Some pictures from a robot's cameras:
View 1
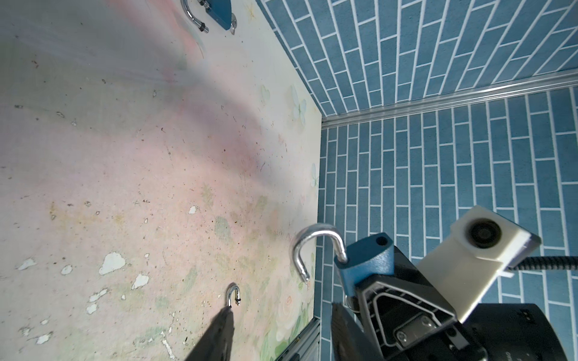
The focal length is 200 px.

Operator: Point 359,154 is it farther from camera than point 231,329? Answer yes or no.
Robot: Yes.
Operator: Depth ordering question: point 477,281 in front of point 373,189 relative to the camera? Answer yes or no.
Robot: Yes.
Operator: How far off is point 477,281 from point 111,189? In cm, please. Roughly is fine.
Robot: 31 cm.
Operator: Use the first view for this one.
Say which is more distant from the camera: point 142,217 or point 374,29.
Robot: Point 374,29.
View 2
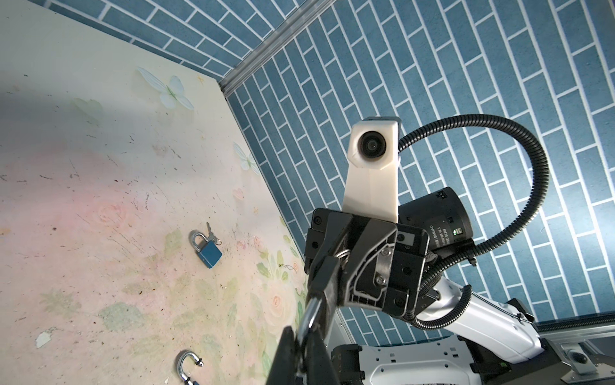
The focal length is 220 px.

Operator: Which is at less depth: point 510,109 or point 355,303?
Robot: Point 355,303.
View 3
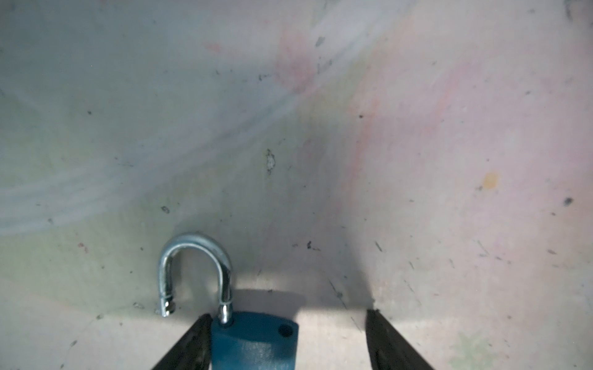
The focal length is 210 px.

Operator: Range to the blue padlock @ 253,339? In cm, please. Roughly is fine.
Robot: 8 cm.
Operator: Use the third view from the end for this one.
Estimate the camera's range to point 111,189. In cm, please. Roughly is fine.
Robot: 20 cm.
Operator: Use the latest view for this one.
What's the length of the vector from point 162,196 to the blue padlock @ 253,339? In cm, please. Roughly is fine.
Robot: 7 cm.
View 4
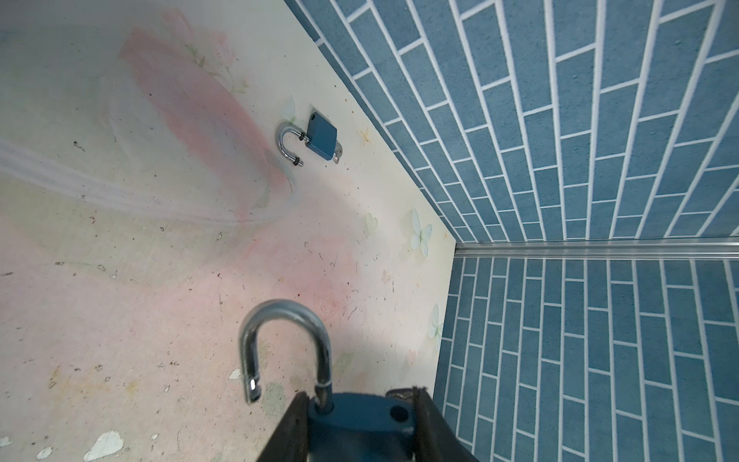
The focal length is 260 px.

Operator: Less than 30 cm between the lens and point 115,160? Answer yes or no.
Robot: Yes.
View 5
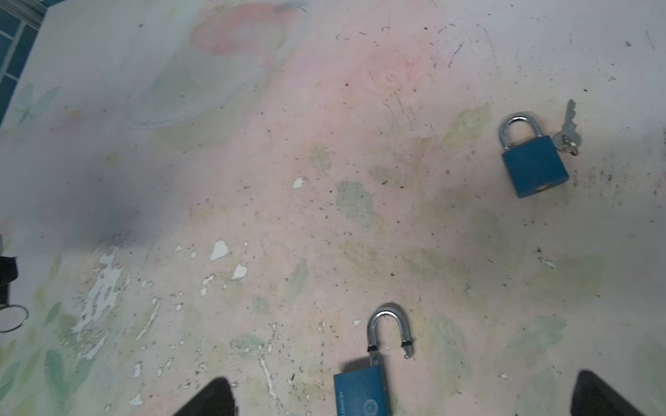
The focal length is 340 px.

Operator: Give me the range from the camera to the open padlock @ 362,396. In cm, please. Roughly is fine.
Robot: 25 cm.
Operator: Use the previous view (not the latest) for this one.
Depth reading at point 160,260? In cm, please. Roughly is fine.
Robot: 23 cm.
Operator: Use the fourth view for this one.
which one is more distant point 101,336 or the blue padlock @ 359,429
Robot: Point 101,336.
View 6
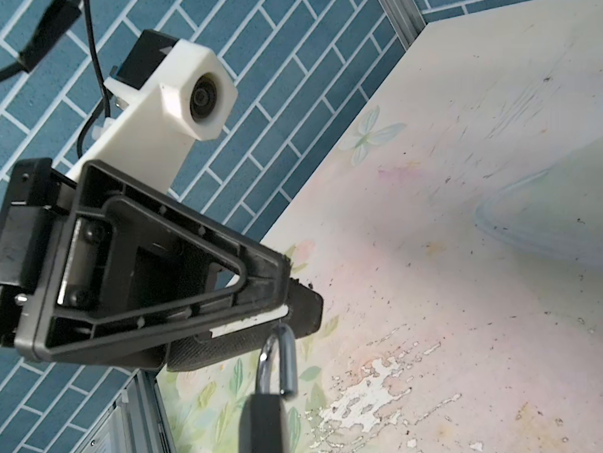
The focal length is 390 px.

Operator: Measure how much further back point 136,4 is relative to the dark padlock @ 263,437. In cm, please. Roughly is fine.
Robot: 45 cm.
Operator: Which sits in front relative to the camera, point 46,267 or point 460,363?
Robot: Point 46,267.
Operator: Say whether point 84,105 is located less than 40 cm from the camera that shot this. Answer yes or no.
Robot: No.
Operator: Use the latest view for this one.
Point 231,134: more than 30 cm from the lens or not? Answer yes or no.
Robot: Yes.
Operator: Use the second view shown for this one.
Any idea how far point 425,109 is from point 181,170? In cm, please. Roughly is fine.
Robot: 61 cm.
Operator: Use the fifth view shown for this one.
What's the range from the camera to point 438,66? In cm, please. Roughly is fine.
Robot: 31 cm.
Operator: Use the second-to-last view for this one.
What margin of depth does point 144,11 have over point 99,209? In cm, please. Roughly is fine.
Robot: 10 cm.
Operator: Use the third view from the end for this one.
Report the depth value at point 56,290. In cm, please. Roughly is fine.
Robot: 18 cm.
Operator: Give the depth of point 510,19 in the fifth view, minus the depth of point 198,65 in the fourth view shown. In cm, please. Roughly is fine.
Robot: 4 cm.
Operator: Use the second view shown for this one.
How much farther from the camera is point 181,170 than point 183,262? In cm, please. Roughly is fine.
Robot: 6 cm.
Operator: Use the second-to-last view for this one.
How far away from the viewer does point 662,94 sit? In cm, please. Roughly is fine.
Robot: 21 cm.
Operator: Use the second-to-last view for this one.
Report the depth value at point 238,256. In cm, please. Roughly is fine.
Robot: 35 cm.
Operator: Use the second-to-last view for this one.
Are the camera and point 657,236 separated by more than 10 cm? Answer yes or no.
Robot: Yes.
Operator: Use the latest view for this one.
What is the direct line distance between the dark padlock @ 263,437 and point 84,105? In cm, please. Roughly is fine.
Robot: 56 cm.
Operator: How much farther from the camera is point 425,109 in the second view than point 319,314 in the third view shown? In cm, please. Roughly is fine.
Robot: 47 cm.
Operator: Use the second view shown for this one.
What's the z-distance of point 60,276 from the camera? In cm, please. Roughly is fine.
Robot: 23 cm.
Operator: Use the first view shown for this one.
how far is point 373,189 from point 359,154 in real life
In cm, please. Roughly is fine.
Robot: 14 cm.
